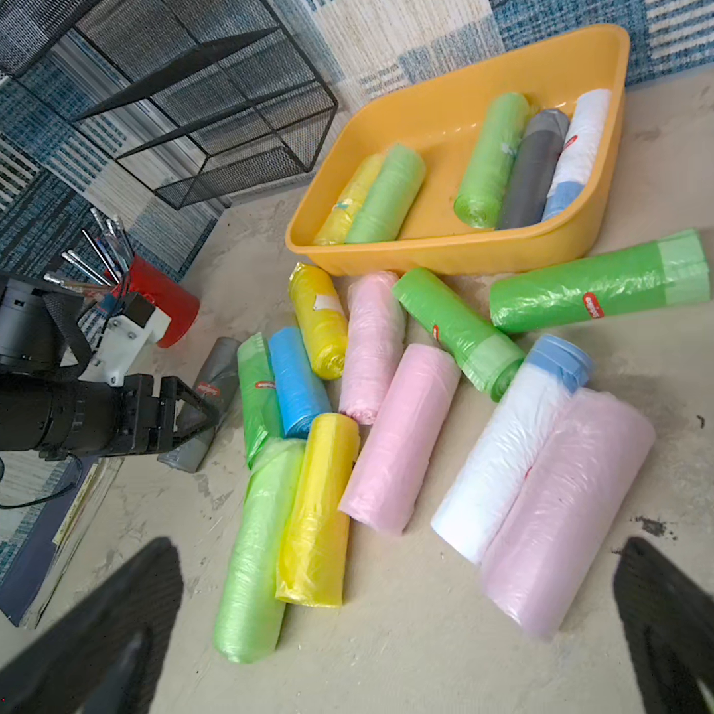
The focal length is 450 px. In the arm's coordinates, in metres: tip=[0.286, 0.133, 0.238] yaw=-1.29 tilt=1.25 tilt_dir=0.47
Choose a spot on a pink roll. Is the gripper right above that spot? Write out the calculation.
Pink roll: at (553, 532)
Spot straight below the gripper: (608, 680)
Offset right in the image ≈ -0.004 m
Offset up in the image ≈ 0.059 m
Image right, in the arm's axes = (cos(yaw), sin(yaw)) = (cos(-1.29), sin(-1.29)) = (0.277, -0.961)
Image up, in the arm's axes = (-sin(yaw), cos(yaw)) = (0.961, 0.277)
Move = offset right * image right + offset up * image up = -0.004 * (0.277, -0.961) + 0.059 * (0.961, 0.277) = (0.056, 0.020) m
Target = tip + move = (0.286, 0.133) + (0.056, 0.020) = (0.342, 0.153) m
Distance to move = sqrt(0.056^2 + 0.020^2) = 0.059 m
Lined up (within 0.02 m)? 0.059 >= 0.02, so no
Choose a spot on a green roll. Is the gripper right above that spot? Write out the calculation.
Green roll: at (650, 275)
Spot straight below the gripper: (608, 680)
Offset right in the image ≈ 0.096 m
Offset up in the image ≈ 0.199 m
Image right, in the arm's axes = (cos(yaw), sin(yaw)) = (cos(-1.29), sin(-1.29)) = (0.277, -0.961)
Image up, in the arm's axes = (-sin(yaw), cos(yaw)) = (0.961, 0.277)
Move = offset right * image right + offset up * image up = 0.096 * (0.277, -0.961) + 0.199 * (0.961, 0.277) = (0.218, -0.037) m
Target = tip + move = (0.286, 0.133) + (0.218, -0.037) = (0.504, 0.096) m
Distance to move = sqrt(0.218^2 + (-0.037)^2) = 0.221 m
Lined up (within 0.02 m)? 0.221 >= 0.02, so no
